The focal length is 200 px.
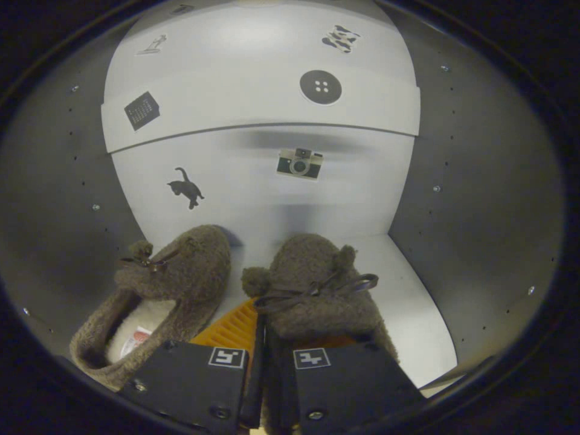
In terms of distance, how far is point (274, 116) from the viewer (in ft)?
0.521

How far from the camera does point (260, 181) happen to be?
19.6 cm

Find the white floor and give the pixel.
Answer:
(414, 302)

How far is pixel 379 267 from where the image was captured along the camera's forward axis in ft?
0.659

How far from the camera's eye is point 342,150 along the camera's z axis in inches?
7.30

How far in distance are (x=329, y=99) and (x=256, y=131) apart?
0.269ft

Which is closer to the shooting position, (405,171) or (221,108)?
(221,108)

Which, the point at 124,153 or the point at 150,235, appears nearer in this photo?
the point at 124,153

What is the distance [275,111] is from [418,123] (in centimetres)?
17.2

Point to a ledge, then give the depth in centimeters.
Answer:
(257, 121), 16.0 centimeters

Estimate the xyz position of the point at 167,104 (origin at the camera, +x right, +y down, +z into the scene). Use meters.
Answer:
(-0.119, -0.132, 0.130)

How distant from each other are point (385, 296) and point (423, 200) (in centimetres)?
12.8

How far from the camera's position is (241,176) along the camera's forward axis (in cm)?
19.0

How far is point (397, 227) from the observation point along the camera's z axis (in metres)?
0.239

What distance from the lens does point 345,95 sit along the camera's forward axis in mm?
151

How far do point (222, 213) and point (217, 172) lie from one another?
56mm

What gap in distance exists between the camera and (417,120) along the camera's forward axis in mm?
166

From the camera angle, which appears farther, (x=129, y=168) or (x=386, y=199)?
(x=386, y=199)

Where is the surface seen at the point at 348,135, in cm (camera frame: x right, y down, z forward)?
(6.1, -9.6, 17.6)
